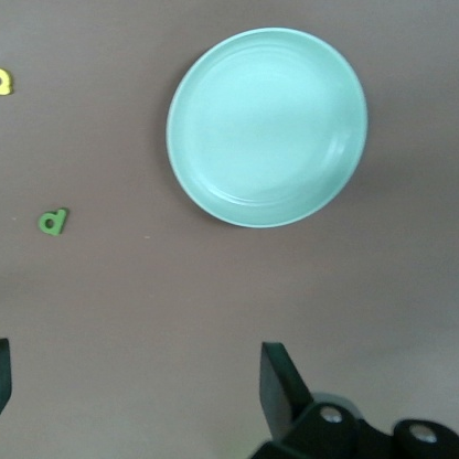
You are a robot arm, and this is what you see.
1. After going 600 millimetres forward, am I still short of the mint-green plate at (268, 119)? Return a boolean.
false
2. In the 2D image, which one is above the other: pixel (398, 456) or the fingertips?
the fingertips
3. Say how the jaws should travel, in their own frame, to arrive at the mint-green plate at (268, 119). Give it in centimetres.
11.8 centimetres to the right, 10.5 centimetres up, 28.9 centimetres forward
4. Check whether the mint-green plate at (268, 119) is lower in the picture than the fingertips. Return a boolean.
false
